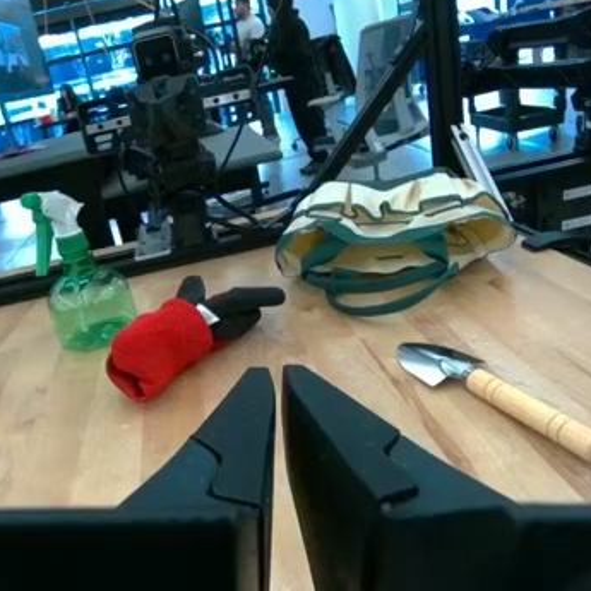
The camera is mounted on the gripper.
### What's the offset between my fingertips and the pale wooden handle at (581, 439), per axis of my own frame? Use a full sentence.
Your fingertips get to the pale wooden handle at (581, 439) if you move the hand 7.3 inches right, 4.9 inches down and 6.1 inches forward.

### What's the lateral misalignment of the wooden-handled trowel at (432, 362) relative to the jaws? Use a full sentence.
The off-center distance of the wooden-handled trowel from the gripper centerline is 5.8 inches right.

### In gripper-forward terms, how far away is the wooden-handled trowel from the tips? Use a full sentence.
Looking down the gripper's axis, the fingertips are behind the wooden-handled trowel by 10.7 inches.

